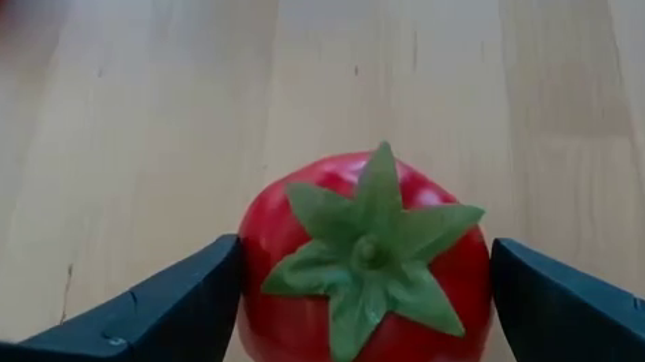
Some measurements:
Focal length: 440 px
gap between jaw tips and the tomato @ (365, 290)? Measure in centimeters. Format: JSON
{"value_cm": 1.7}

